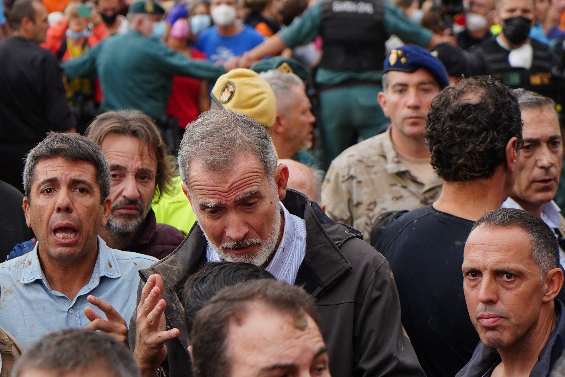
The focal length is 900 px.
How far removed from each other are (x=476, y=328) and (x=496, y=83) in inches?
44.6

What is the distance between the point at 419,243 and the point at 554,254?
59 centimetres

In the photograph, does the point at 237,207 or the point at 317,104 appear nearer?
the point at 237,207

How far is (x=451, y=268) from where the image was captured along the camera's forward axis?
343cm

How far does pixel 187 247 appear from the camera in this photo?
321 cm

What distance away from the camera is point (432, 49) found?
7375mm

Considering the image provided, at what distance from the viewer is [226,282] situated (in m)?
2.71

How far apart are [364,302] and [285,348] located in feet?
2.59

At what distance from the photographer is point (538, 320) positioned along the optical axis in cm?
305

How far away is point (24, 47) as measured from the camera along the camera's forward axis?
7.78 metres

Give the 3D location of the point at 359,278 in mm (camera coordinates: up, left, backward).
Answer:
(-298, -254, -3009)

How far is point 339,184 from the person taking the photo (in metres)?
5.15

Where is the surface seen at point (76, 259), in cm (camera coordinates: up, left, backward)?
(-28, 83, -359)

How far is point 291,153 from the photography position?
5.19 metres

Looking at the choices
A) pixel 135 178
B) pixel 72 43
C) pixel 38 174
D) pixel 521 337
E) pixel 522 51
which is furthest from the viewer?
pixel 72 43

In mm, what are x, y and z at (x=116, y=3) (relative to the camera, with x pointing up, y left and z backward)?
(2305, 2072, -11210)

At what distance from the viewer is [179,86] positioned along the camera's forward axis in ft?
30.7

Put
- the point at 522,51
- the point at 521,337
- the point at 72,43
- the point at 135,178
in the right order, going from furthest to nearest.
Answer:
the point at 72,43 > the point at 522,51 > the point at 135,178 > the point at 521,337

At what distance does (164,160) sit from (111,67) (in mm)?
4251

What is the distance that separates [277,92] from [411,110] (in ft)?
2.50

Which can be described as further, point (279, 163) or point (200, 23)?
point (200, 23)

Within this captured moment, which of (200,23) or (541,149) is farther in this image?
(200,23)

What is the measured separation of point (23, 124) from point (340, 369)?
17.9 ft
